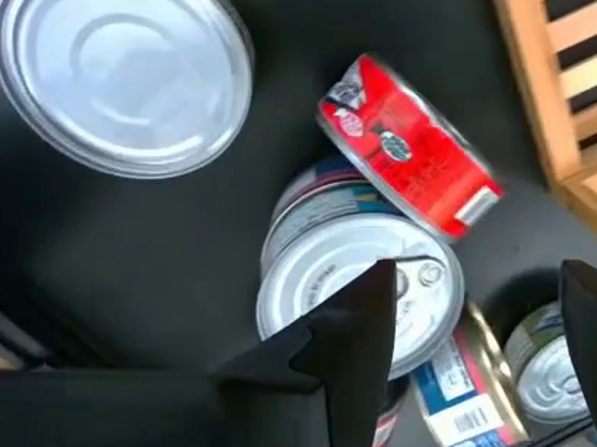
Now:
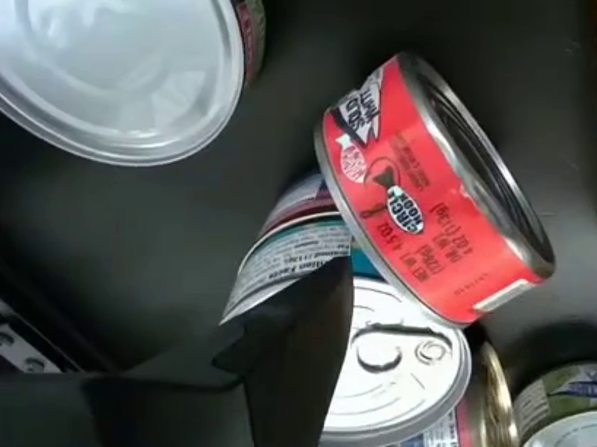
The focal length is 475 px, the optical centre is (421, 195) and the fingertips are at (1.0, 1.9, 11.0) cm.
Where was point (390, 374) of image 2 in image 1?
[402, 302]
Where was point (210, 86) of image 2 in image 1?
[224, 101]
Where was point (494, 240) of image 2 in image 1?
[461, 156]
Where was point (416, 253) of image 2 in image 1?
[409, 175]
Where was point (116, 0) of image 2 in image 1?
[149, 46]
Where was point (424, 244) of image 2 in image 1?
[413, 168]
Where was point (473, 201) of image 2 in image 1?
[442, 131]
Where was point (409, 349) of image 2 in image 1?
[413, 275]
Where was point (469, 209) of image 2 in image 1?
[441, 136]
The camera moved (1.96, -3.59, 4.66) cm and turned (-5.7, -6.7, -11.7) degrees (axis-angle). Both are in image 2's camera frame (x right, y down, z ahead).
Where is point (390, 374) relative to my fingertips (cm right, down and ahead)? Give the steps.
Match in image 1: (402, 302)
Lens distortion: small
With the camera's turn undone = (402, 302) rotated by (5.7, 6.7, 11.7) degrees = (441, 253)
Disparity in y = 253 - 374 = -121 px
Pixels from centre = 253 - 195 = 58 px
Depth = (focal length · move down - pixels from centre · move ahead) / disparity = (475 · (-3.59) - 58 · 4.66) / (-121) = (-1705.25 - 270.28) / (-121) = -1975.53 / (-121) = 16.3 cm
Right of the camera = (x - centre x) · depth / focal length = (390 - 421) · 16.3 / 475 = -1.1 cm
Down from the camera = (y - centre y) · depth / focal length = (374 - 195) · 16.3 / 475 = 6.1 cm
From the fingertips = (right, down, depth) - fingertips = (-1.1, 6.1, 16.3) - (1.0, 1.9, 11.0) = (-2.1, 4.2, 5.3) cm
Between the fingers? no
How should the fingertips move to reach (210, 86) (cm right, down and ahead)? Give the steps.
Match in image 1: (224, 101)
Lens distortion: small
With the camera's turn undone = (224, 101) rotated by (5.7, 6.7, 11.7) degrees = (309, 23)
Disparity in x = 309 - 210 = 99 px
Pixels from centre = 309 - 421 = -112 px
Depth = (focal length · move right - pixels from centre · move ahead) / disparity = (475 · 1.96 - (-112) · 4.66) / 99 = (931 - (-521.92)) / 99 = 1452.92 / 99 = 14.7 cm
Right of the camera = (x - centre x) · depth / focal length = (210 - 421) · 14.7 / 475 = -6.5 cm
Down from the camera = (y - centre y) · depth / focal length = (86 - 195) · 14.7 / 475 = -3.4 cm
From the fingertips = (right, down, depth) - fingertips = (-6.5, -3.4, 14.7) - (1.0, 1.9, 11.0) = (-7.5, -5.3, 3.7) cm
Between the fingers? no
